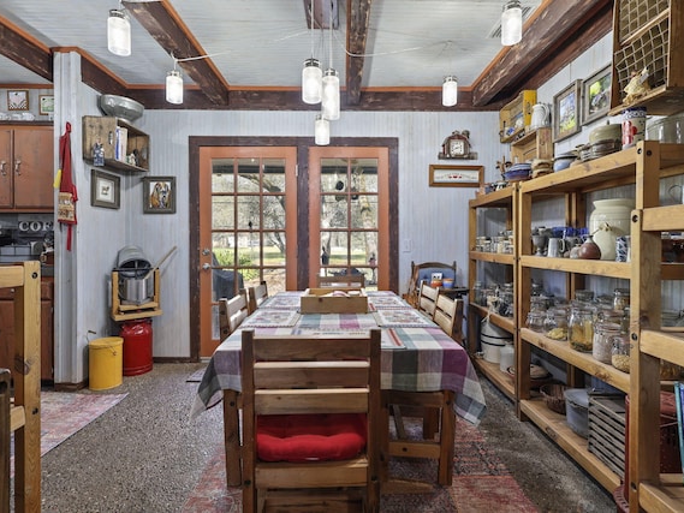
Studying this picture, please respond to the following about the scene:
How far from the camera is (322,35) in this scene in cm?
290

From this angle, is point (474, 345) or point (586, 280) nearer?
point (586, 280)

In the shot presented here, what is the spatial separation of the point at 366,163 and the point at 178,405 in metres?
2.69

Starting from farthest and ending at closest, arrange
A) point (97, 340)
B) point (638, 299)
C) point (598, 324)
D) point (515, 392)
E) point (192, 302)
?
1. point (192, 302)
2. point (97, 340)
3. point (515, 392)
4. point (598, 324)
5. point (638, 299)

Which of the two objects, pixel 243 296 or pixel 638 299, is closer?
pixel 638 299

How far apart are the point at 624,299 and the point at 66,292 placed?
3.83 meters

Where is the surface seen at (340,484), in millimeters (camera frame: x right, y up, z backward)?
(-4, -743, -1292)

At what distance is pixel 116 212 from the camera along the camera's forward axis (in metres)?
3.75

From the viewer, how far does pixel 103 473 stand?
2023 mm

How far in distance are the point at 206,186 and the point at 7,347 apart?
2.05 m

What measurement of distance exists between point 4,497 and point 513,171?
2991 mm

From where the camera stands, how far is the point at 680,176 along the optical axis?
6.16ft

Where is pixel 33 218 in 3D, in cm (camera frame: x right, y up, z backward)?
(-282, 35, -365)

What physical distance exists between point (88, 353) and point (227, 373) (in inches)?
94.8

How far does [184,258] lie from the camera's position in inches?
155

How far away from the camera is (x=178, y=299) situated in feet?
12.9

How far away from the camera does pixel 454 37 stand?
294cm

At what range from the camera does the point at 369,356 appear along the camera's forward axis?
1.24m

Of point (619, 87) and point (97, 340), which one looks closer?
point (619, 87)

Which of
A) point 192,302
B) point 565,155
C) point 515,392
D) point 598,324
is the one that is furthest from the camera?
point 192,302

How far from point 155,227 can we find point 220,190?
73cm

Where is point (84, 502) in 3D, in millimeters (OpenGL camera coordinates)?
(-1161, -1112, -1806)

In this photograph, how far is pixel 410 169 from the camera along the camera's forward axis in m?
3.98
